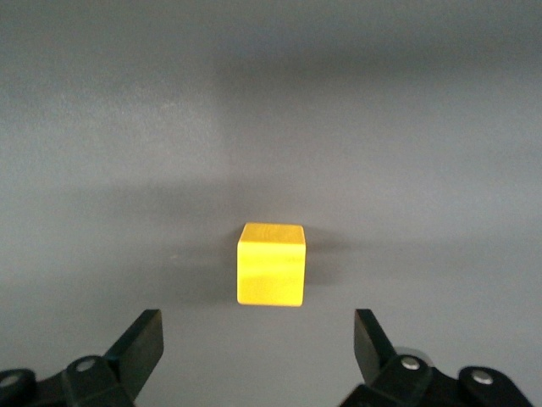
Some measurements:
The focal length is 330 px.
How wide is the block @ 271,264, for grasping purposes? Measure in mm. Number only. 49
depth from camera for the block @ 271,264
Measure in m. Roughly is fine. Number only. 0.24
